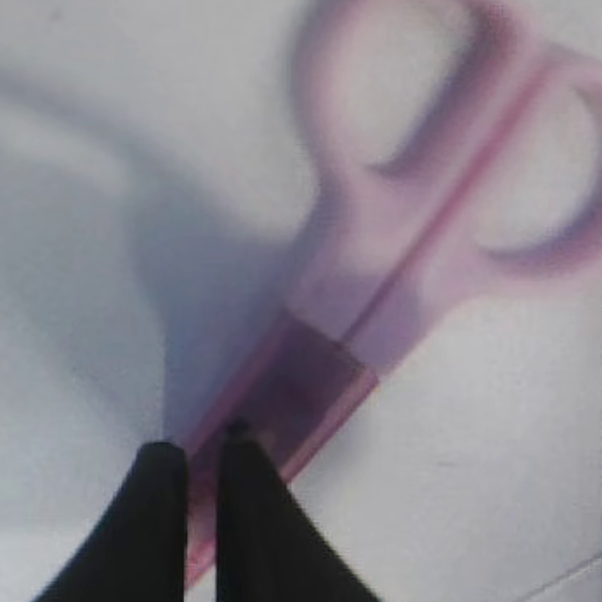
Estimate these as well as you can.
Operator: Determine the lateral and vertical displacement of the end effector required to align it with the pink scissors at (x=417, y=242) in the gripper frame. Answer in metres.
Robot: Right by 0.033 metres; up by 0.032 metres.
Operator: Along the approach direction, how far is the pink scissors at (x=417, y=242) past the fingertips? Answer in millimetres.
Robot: 22 millimetres.
